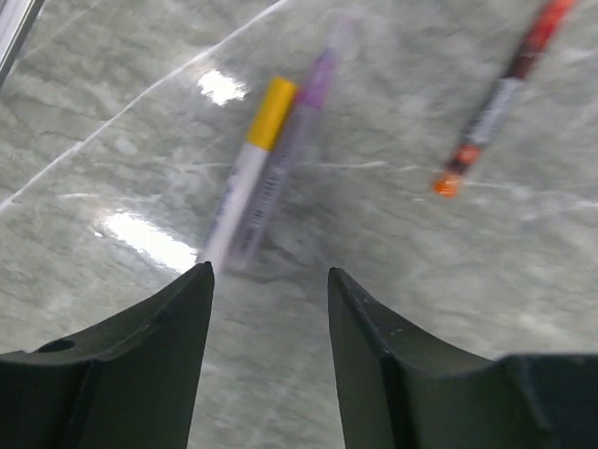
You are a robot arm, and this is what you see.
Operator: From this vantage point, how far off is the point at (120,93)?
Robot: I'd say 17.2cm.
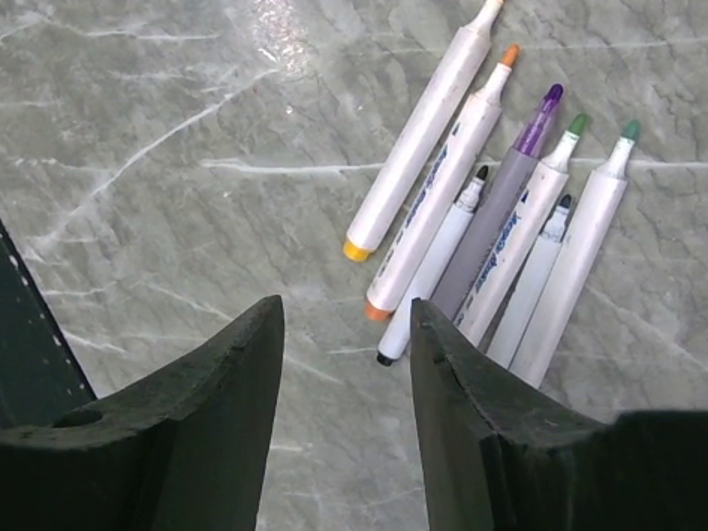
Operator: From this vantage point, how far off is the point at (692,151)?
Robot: I'd say 19.8cm.
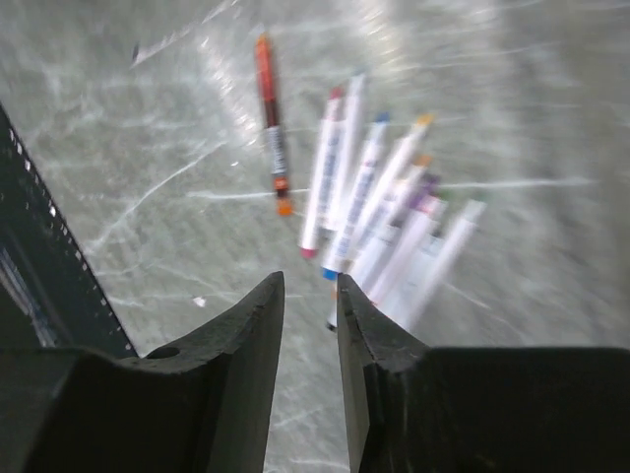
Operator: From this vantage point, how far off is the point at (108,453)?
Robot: I'd say 3.8cm.
